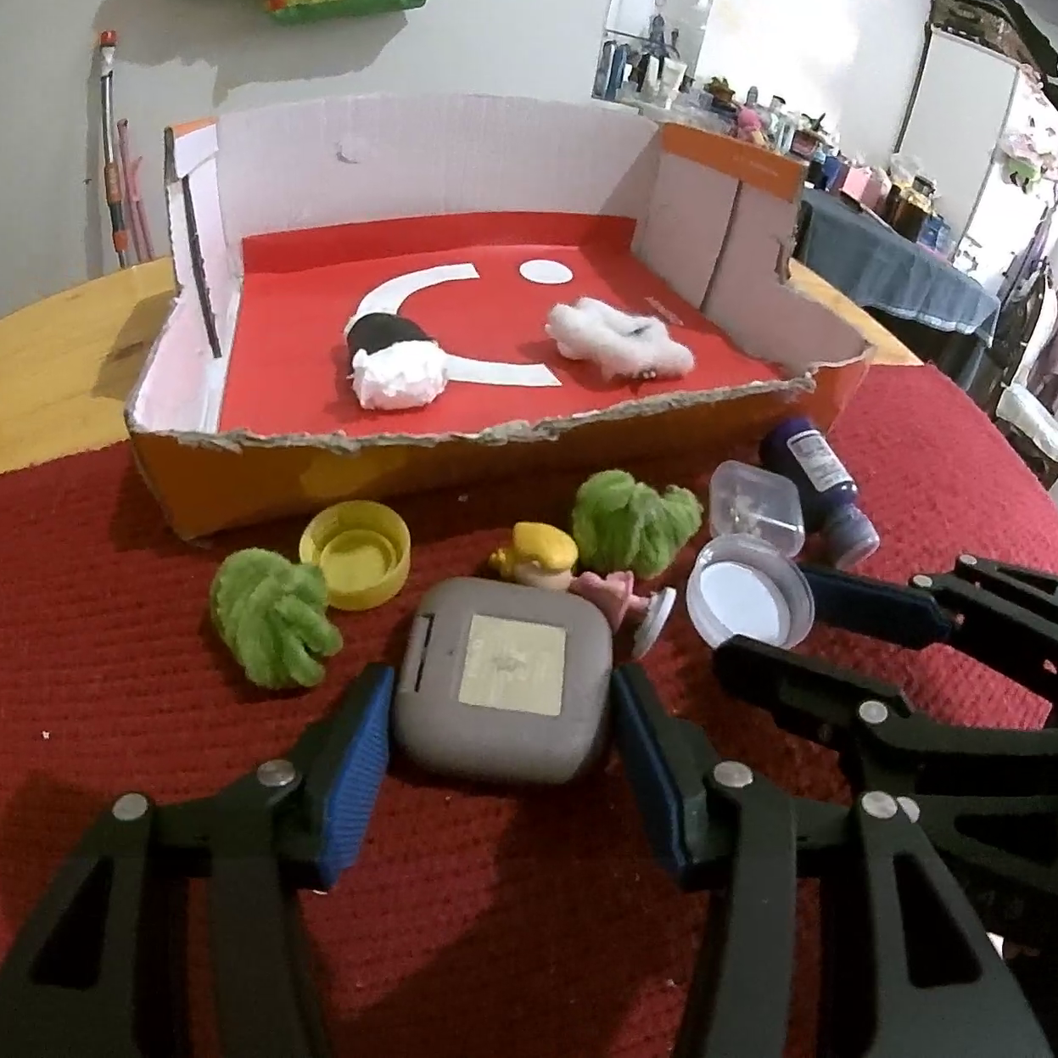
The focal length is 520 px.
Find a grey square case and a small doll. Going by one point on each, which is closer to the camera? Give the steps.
Grey square case: pixel (503, 690), depth ≈ 10.8 cm
Small doll: pixel (562, 567), depth ≈ 13.1 cm
Comparison: 10.8 < 13.1
Closer to the camera: grey square case
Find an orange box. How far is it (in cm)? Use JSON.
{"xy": [418, 465], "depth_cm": 13.5}
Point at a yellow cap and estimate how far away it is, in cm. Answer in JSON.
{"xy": [356, 554], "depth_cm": 14.3}
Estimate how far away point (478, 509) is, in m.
0.163
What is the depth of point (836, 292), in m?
0.406
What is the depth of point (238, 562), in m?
0.113
